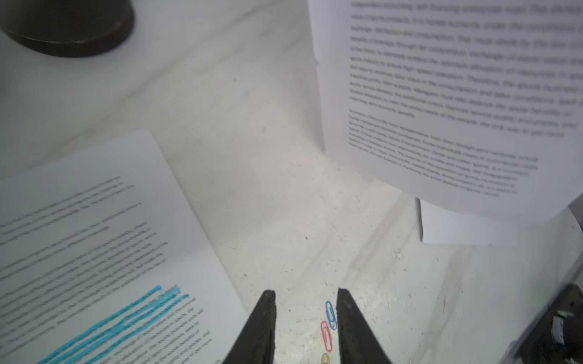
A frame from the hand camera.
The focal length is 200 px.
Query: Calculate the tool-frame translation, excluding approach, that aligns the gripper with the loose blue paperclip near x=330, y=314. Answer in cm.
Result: right 3.2, down 14.1
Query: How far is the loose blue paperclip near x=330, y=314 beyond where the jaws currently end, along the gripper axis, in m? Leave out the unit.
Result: 0.081
